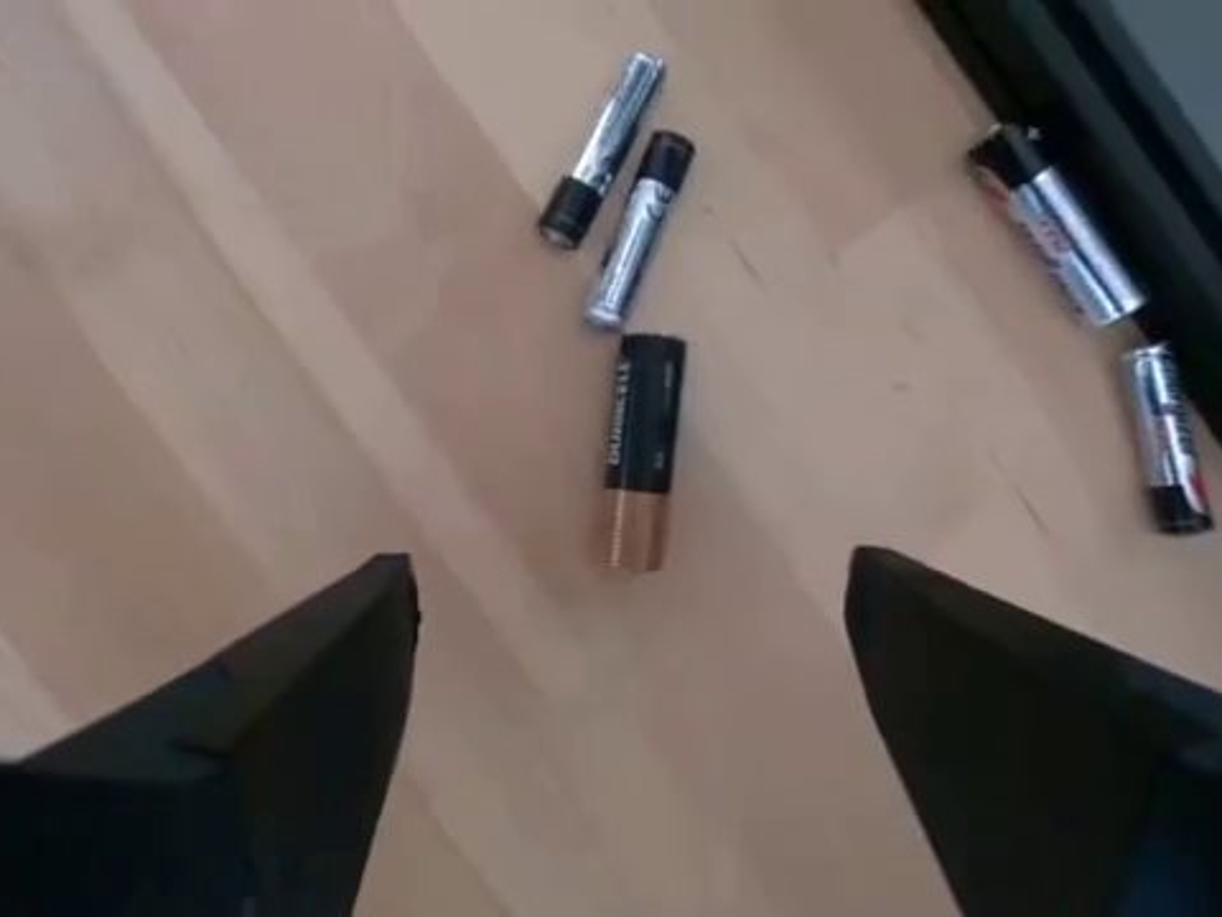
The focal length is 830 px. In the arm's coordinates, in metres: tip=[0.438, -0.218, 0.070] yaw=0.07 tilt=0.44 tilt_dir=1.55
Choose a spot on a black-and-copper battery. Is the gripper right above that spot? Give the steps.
Black-and-copper battery: at (640, 447)
Going straight down, the gripper lands at: (591, 570)
Offset right in the picture ≈ 0.009 m
Offset up in the picture ≈ 0.025 m
Picture right, in the arm's axes = (cos(yaw), sin(yaw)) = (cos(0.07), sin(0.07)) = (0.998, 0.070)
Picture up, in the arm's axes = (-sin(yaw), cos(yaw)) = (-0.070, 0.998)
Move = offset right · picture right + offset up · picture up = 0.009 · (0.998, 0.070) + 0.025 · (-0.070, 0.998) = (0.007, 0.026) m
Target = tip + move = (0.438, -0.218) + (0.007, 0.026) = (0.445, -0.192) m
Distance to move = √(0.007² + 0.026²) = 0.027 m
Lined up (within 0.02 m)? 0.027 ≥ 0.02, so no
